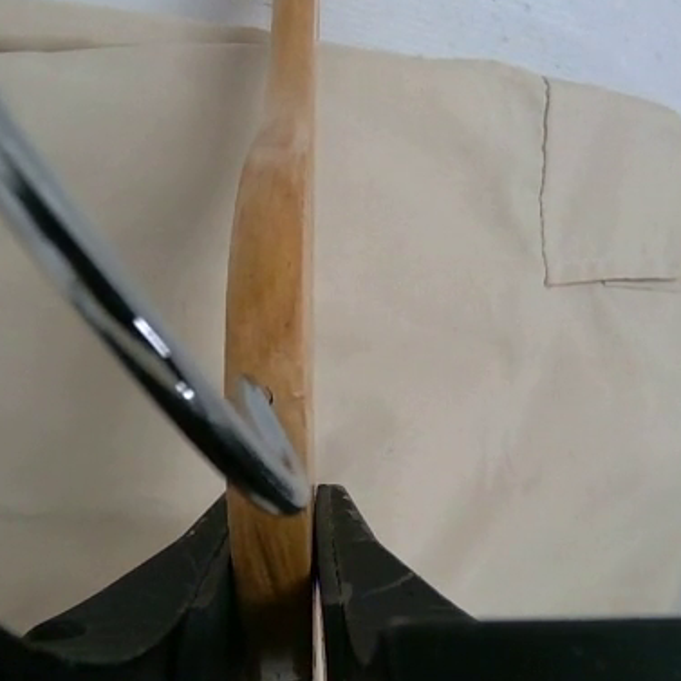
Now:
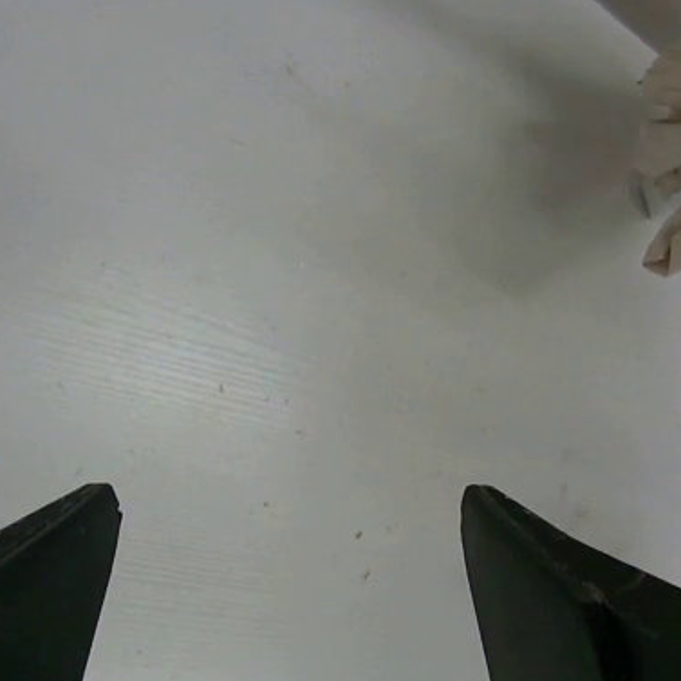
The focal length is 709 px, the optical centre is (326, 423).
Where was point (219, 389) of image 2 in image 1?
hidden
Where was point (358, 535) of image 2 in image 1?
hidden
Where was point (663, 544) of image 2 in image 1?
out of view
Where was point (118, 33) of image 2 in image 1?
out of view
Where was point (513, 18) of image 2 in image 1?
out of view
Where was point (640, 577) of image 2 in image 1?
on the gripper
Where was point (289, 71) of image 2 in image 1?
out of view
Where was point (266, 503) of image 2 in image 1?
hidden
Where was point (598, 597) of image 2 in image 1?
on the gripper
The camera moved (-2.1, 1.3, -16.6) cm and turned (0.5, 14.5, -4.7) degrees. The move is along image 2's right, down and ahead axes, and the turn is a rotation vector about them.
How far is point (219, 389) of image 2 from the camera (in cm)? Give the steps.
Match in image 1: hidden, so can't triangulate
Estimated depth ≈ 39.5 cm
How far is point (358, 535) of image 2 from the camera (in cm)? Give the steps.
Match in image 1: hidden, so can't triangulate
Estimated depth ≈ 43.7 cm
